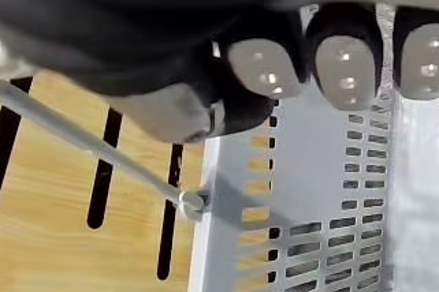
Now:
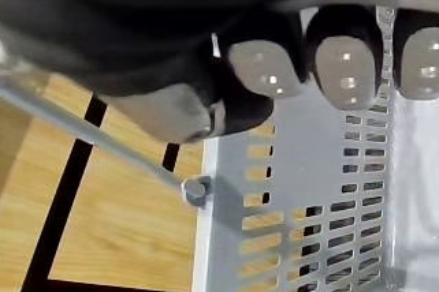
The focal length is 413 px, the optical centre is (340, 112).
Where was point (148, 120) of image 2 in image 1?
on the gripper
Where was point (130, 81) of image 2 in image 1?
on the gripper
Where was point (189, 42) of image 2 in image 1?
on the gripper
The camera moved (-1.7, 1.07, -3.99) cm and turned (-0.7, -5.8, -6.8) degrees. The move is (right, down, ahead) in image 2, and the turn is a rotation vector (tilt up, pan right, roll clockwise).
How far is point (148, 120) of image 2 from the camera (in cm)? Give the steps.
Match in image 1: it moves with the camera, so can't triangulate
Depth ~ 9.0 cm
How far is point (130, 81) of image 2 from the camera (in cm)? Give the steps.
Match in image 1: it moves with the camera, so can't triangulate
Depth ~ 7.3 cm
